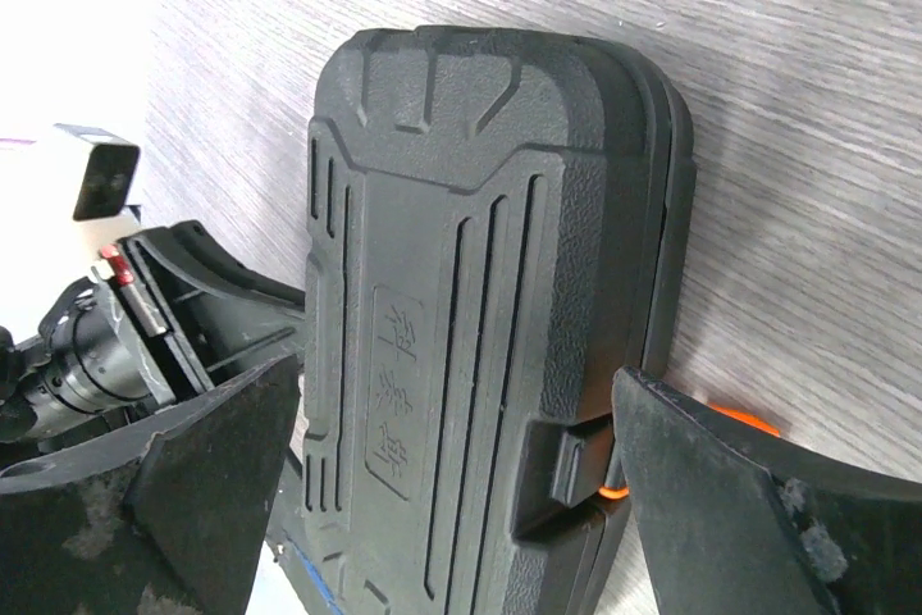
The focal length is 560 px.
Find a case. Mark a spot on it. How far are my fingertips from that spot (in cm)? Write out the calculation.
Where the fingertips would meet: at (452, 372), depth: about 14.9 cm
Case: at (503, 169), depth: about 15.1 cm
Forward = object depth - fingertip depth = 15.1 - 14.9 = 0.2 cm
Right of the fingertips: about 1.4 cm
Down from the fingertips: about -5.5 cm
Total distance = sqrt(forward^2 + right^2 + down^2) = sqrt(0.2^2 + 1.4^2 + (-5.5)^2) = 5.7 cm
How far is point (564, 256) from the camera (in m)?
0.14
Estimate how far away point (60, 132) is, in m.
0.26
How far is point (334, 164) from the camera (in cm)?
20.3
